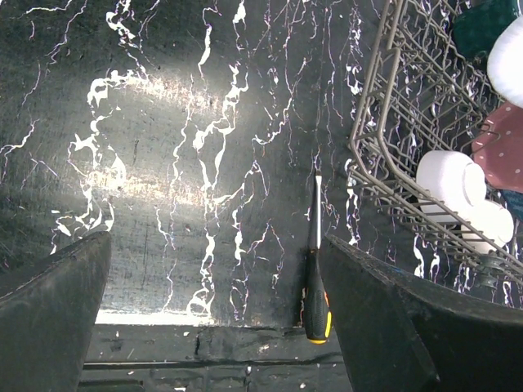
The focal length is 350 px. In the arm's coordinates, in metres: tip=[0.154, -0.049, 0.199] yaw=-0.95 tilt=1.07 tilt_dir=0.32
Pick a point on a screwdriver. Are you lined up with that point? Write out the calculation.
Screwdriver: at (315, 302)
Going straight down, the gripper lands at: (113, 240)
Gap right in the image ≈ 0.215 m
Gap up in the image ≈ -0.067 m
Image right, in the arm's axes = (cos(yaw), sin(yaw)) = (cos(-0.95), sin(-0.95)) = (0.582, -0.813)
Image up, in the arm's axes = (-sin(yaw), cos(yaw)) = (0.813, 0.582)
Move = gap right × image right + gap up × image up = 0.215 × (0.582, -0.813) + (-0.067) × (0.813, 0.582) = (0.071, -0.214) m
Goal = tip + move = (0.154, -0.049) + (0.071, -0.214) = (0.225, -0.263) m
Distance to move = √(0.071² + (-0.214)²) = 0.225 m
Lined up (within 0.02 m)? 0.225 ≥ 0.02, so no
